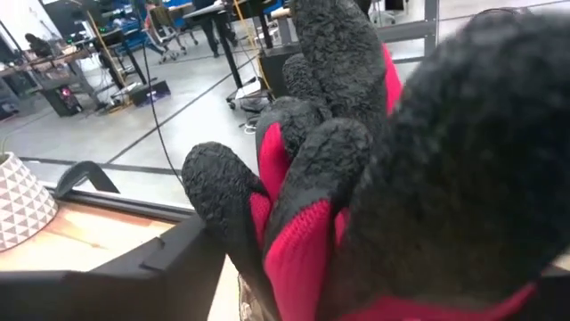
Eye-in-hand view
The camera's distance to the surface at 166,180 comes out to 7.5ft.
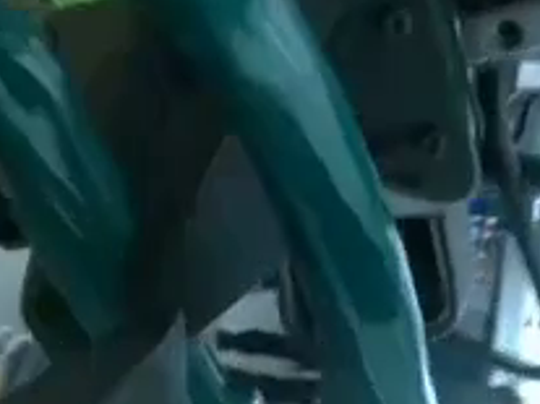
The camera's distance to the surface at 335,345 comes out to 0.4ft.
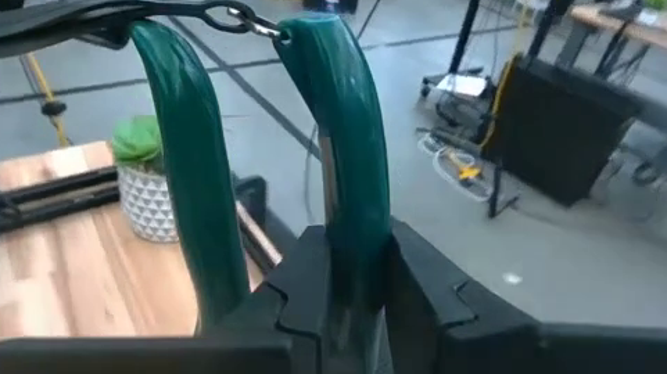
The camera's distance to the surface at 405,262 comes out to 0.3ft.
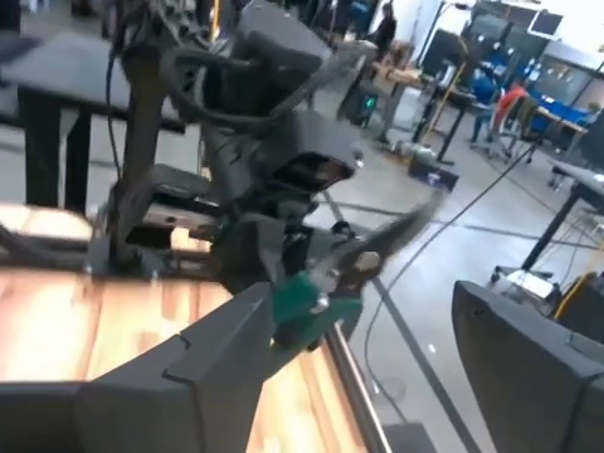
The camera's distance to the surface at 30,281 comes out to 2.2ft.
